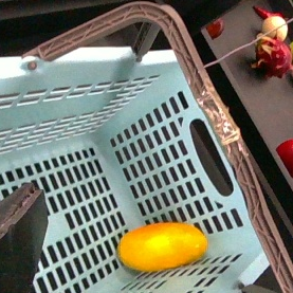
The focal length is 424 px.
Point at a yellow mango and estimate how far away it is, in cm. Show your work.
Pixel: (162, 248)
Edge pixels: (118, 255), (206, 237)
Apparent span = sqrt((206 - 118)**2 + (255 - 237)**2) = 90 px
Real span ~ 12.3 cm
Depth = focal length * real span / apparent span = 424 * 12.3 / 90 = 57.9 cm
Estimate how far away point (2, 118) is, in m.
0.42
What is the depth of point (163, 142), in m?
0.60
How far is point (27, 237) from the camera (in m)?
0.09
